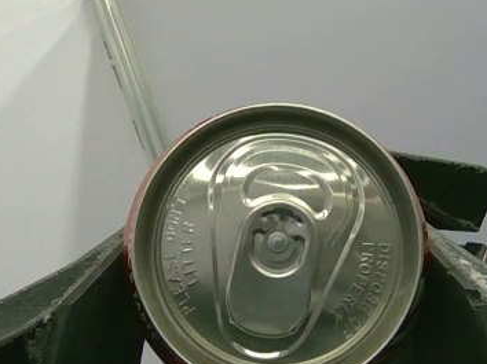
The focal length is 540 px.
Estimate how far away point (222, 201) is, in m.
0.109
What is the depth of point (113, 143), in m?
0.792
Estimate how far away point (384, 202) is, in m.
0.110
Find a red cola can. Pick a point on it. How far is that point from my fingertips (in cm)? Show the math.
Where the fingertips would meet: pixel (277, 230), depth ~ 14.9 cm
Red cola can: pixel (275, 236), depth ~ 10.6 cm
Forward = object depth - fingertip depth = 10.6 - 14.9 = -4.3 cm
Right of the fingertips ~ 0.0 cm
Down from the fingertips ~ -0.4 cm
Straight-line distance = sqrt(forward**2 + right**2 + down**2) = sqrt((-4.3)**2 + 0.0**2 + (-0.4)**2) = 4.3 cm
